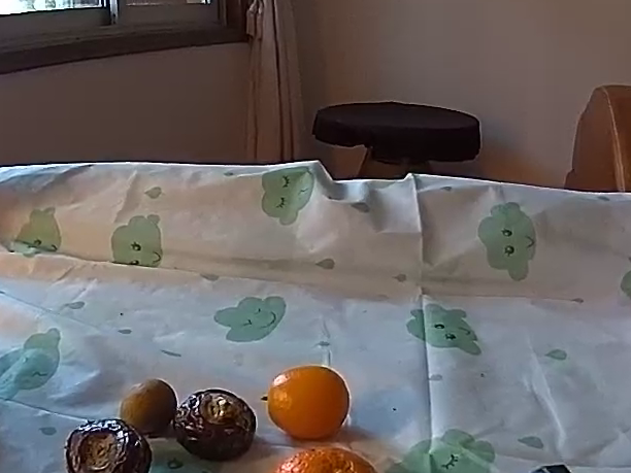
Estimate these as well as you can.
Input: Quick check: is the dark wrinkled fruit at 213,424 narrow enough for fingers that open to 4 inches?
Output: Yep.
Input: what sideways direction should the dark wrinkled fruit at 213,424 move in to be centred in the image horizontally?
Output: right
